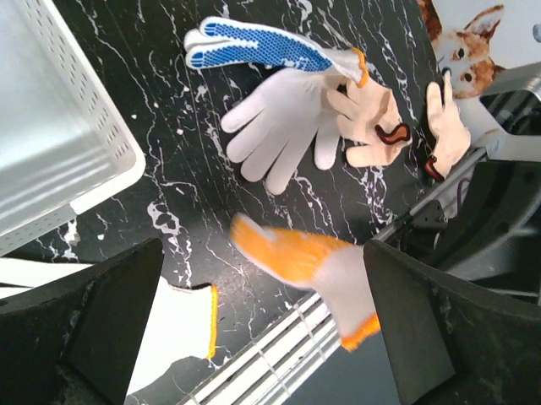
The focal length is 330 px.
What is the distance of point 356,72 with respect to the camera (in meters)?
0.39

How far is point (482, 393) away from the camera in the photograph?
0.234 ft

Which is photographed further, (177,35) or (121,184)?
(177,35)

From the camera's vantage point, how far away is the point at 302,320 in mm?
437

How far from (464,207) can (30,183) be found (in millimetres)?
352

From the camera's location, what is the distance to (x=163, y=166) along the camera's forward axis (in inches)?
13.86

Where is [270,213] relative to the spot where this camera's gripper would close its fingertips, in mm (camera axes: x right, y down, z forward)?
(9, -9, 267)

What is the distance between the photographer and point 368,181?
50.3cm

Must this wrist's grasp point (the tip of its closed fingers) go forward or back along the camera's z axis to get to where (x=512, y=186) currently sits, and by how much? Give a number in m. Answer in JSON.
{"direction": "forward", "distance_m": 0.048}

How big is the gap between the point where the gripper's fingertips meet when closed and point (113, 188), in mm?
156

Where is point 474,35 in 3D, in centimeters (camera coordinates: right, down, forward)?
(38.3, -30.9, 59.6)

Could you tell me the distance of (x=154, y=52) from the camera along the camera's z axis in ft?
1.15

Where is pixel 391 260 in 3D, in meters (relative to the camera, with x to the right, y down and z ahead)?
(0.046, 0.020, 0.118)

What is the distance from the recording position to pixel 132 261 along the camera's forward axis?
11.8 centimetres

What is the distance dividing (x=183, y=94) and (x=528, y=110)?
12.10 inches

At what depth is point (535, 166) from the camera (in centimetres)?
18.9

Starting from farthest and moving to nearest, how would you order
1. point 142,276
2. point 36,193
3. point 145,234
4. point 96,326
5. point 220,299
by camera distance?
point 220,299 → point 145,234 → point 36,193 → point 142,276 → point 96,326

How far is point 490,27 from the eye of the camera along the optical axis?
1.879ft

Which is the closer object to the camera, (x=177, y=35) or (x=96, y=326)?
(x=96, y=326)

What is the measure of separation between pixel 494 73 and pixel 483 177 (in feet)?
1.71

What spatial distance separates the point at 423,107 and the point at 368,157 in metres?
0.17

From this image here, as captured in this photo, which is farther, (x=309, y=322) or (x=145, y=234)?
(x=309, y=322)

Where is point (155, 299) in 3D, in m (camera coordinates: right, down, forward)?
(-0.110, 0.096, 0.336)

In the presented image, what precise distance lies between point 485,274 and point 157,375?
0.31 meters

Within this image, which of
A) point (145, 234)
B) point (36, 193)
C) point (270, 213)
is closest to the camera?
point (36, 193)

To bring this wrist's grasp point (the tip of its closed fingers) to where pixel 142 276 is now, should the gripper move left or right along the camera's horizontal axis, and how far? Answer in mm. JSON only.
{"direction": "left", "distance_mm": 46}
